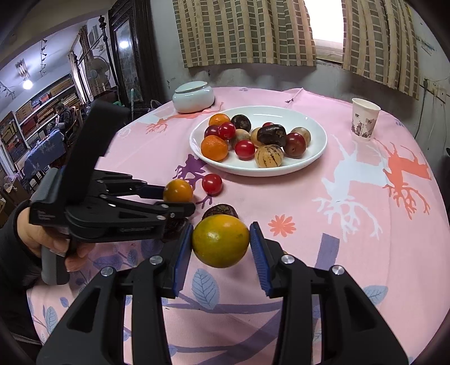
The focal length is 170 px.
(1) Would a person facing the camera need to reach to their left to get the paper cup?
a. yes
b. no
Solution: a
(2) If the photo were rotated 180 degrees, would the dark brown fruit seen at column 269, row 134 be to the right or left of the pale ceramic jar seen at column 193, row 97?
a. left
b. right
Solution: a
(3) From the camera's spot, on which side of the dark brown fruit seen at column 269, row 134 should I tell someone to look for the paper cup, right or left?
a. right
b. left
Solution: a
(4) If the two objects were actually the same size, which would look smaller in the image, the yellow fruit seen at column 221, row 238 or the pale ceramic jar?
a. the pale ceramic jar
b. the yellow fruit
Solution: a
